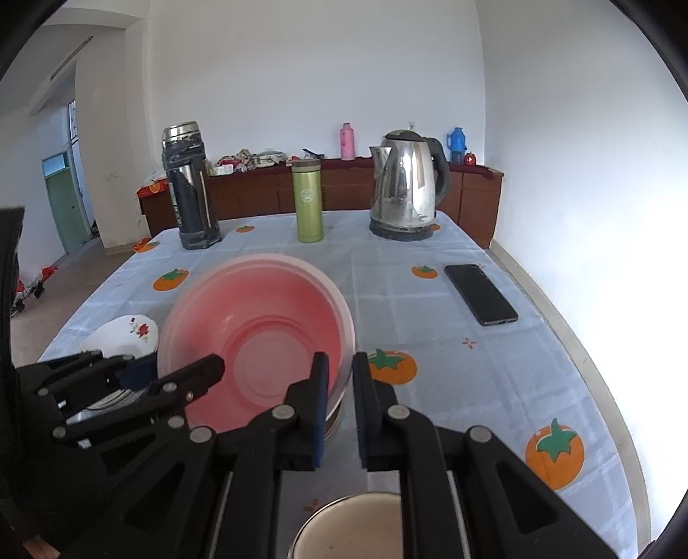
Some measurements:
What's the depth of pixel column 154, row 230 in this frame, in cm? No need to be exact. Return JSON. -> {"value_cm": 232}
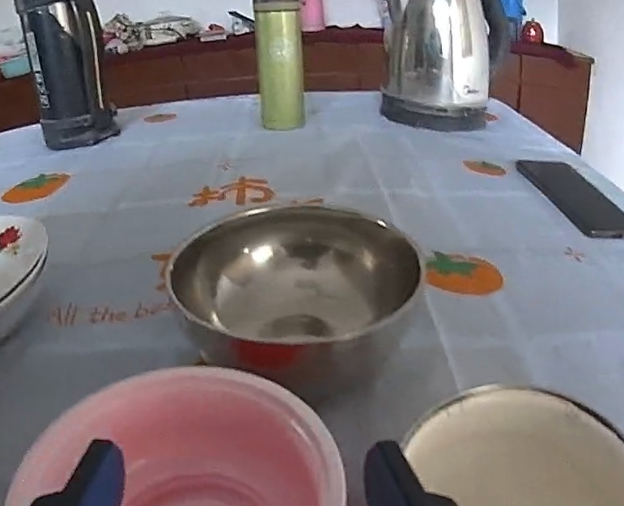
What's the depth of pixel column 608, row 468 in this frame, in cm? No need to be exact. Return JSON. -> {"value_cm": 15}
